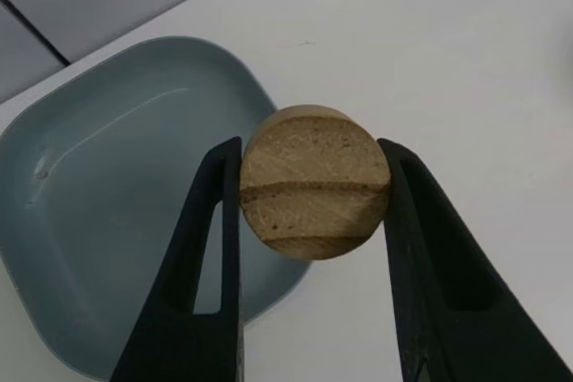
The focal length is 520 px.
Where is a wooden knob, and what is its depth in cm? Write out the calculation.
Position in the image: (313, 173)
Endpoints: (314, 105), (314, 259)
Apparent size = 259 - 105 = 154 px
Actual size: about 3.2 cm
Depth = focal length * actual size / apparent size = 520 * 3.2 / 154 = 10.8 cm
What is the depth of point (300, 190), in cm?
10.6
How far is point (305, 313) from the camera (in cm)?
23.7
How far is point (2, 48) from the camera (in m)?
0.24
